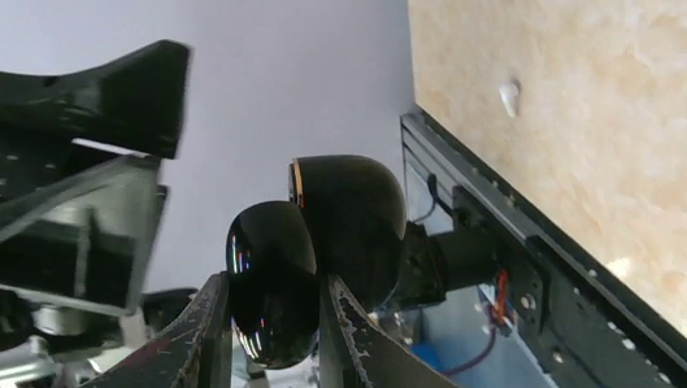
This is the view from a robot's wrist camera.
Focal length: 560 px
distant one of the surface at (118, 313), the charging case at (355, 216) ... the surface at (118, 313)
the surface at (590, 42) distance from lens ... 38.4cm
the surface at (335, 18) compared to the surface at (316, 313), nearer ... the surface at (316, 313)
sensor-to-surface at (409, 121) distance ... 82.3cm
